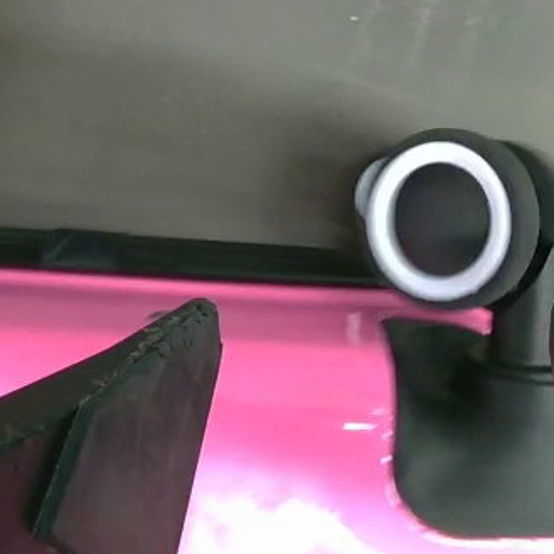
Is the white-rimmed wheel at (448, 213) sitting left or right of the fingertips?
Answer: Right.
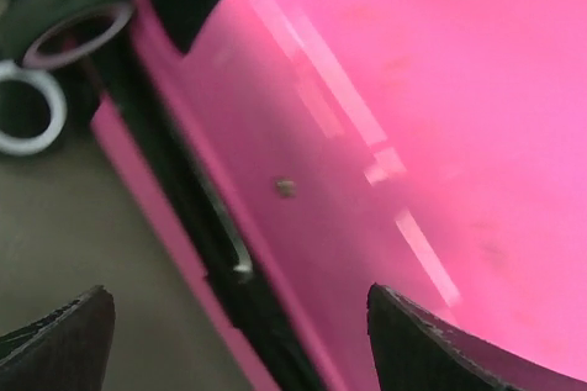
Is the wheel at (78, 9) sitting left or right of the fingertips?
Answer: Left.
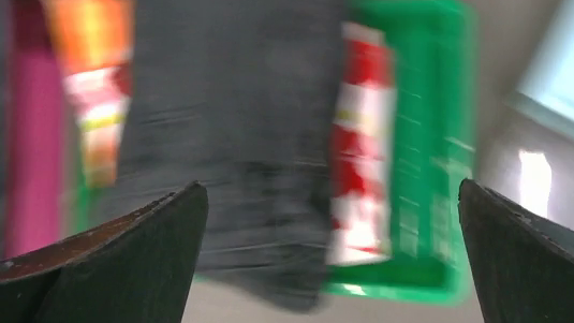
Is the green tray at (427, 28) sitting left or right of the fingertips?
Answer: Right.
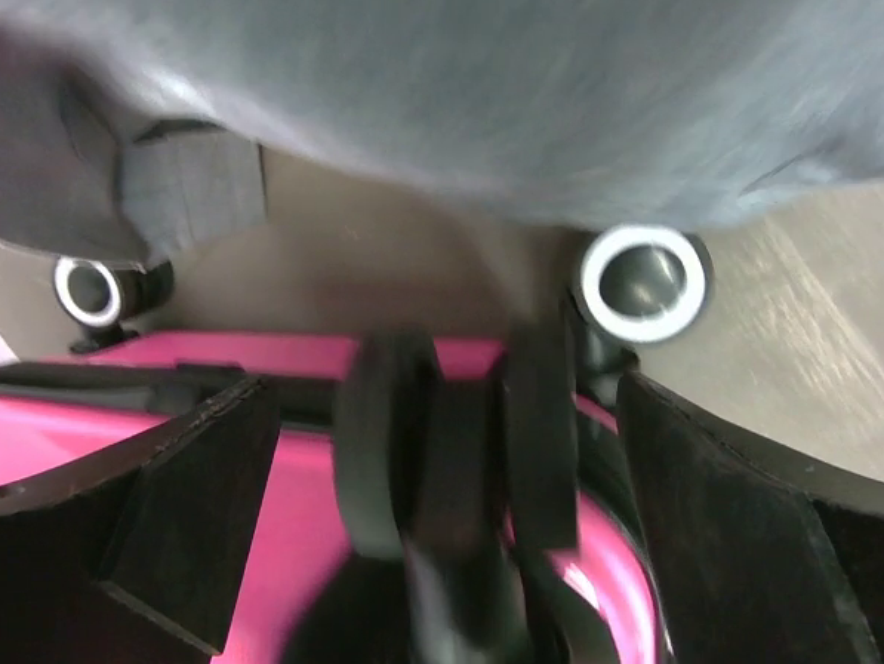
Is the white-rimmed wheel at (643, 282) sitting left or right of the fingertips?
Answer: Right.
